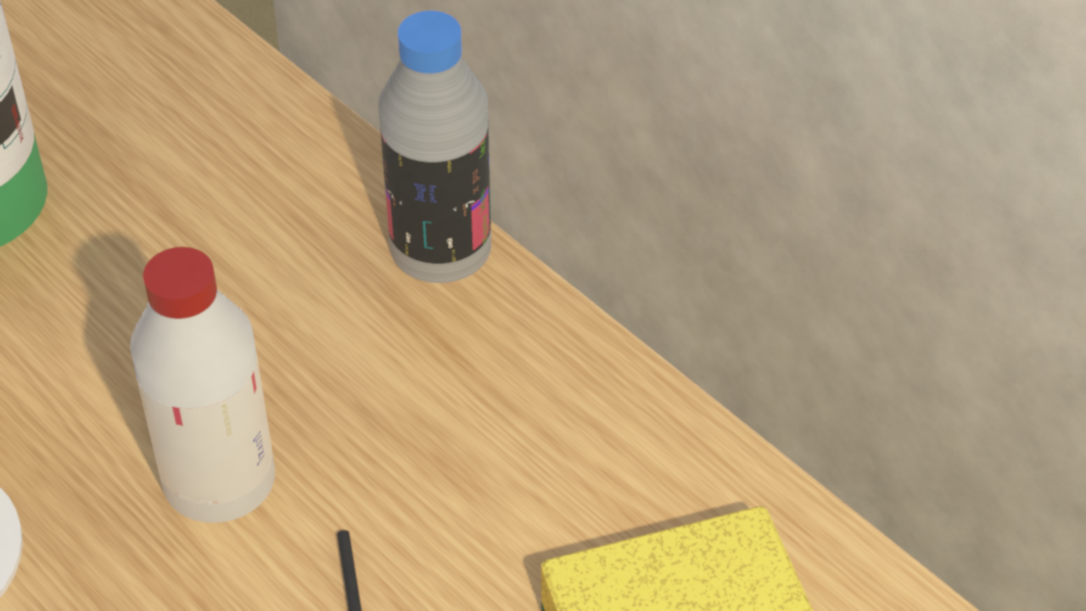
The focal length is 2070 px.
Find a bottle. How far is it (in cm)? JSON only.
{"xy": [201, 391], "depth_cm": 90.2}
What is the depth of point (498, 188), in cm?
170.1
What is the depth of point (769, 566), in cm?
91.7
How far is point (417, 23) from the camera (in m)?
0.983
